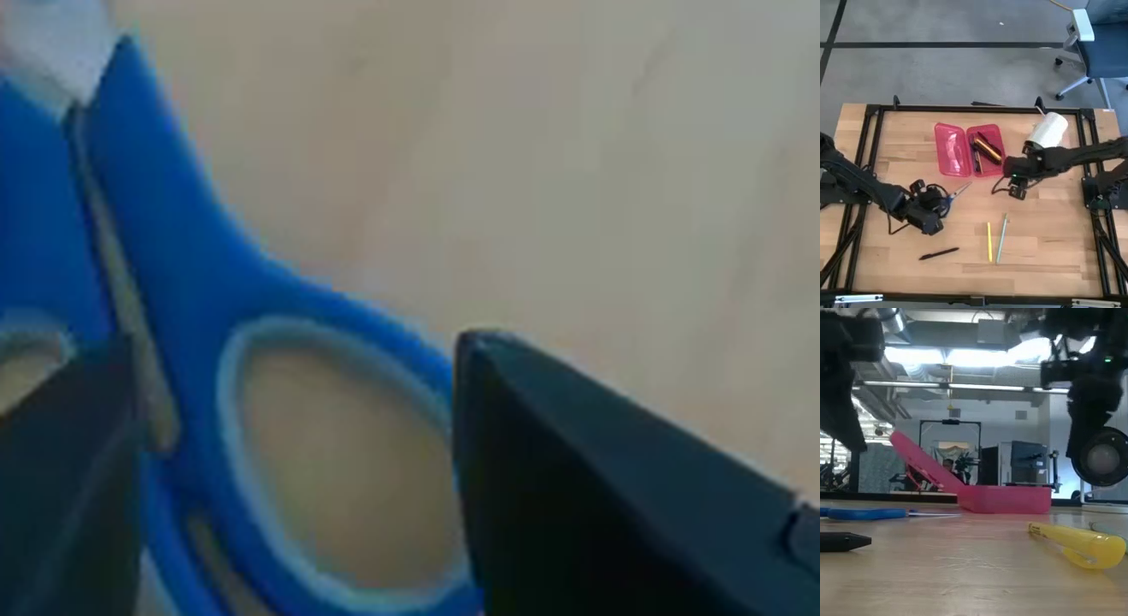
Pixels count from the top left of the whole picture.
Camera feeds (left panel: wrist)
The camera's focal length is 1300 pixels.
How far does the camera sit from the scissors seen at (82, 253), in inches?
7.0 inches

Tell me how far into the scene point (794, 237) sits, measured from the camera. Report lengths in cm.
20.6 centimeters

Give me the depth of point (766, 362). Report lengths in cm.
20.3 centimeters

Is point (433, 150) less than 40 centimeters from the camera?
yes

